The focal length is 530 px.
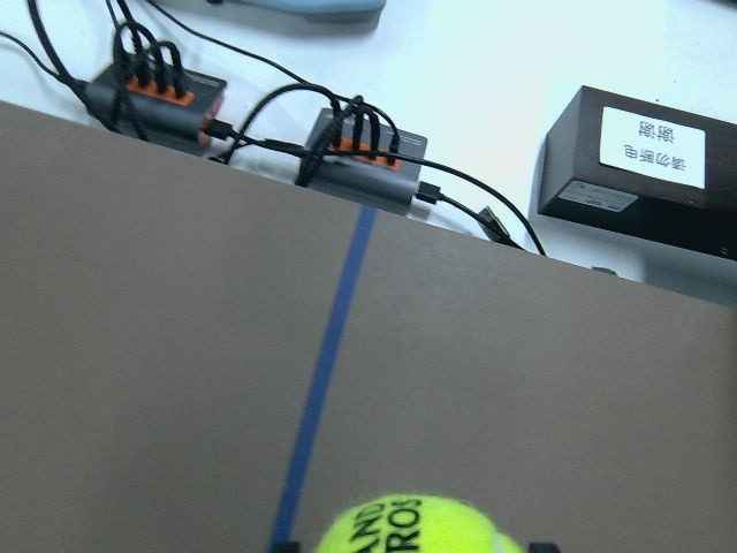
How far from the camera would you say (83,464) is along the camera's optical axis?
0.957 feet

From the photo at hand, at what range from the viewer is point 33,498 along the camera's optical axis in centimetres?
28.6

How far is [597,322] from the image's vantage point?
1.065 feet

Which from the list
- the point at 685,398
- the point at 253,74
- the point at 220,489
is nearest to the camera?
the point at 220,489

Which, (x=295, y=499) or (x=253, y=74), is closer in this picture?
(x=295, y=499)

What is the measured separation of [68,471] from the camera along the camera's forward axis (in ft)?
0.95

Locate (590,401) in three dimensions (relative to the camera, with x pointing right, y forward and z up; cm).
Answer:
(13.0, 31.1, -7.4)

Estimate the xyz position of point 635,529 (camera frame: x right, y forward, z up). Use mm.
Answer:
(148, 293, -141)

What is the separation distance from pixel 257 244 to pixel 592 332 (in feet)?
0.69

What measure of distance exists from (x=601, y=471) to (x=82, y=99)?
437mm

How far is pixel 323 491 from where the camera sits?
293 mm

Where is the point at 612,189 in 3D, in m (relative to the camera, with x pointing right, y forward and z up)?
(0.181, 0.395, 0.063)

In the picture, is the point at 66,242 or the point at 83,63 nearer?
the point at 66,242

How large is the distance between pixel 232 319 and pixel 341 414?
0.280ft

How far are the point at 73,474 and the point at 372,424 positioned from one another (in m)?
0.17

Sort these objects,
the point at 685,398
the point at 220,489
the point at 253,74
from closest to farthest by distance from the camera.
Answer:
1. the point at 220,489
2. the point at 685,398
3. the point at 253,74

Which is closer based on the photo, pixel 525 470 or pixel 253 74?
pixel 525 470

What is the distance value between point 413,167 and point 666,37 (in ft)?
0.99

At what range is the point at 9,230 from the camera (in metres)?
0.33

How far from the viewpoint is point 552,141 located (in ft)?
1.47

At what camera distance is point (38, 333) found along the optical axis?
31.0cm

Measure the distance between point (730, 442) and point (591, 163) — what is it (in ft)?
0.68

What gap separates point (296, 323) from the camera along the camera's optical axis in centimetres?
31.7
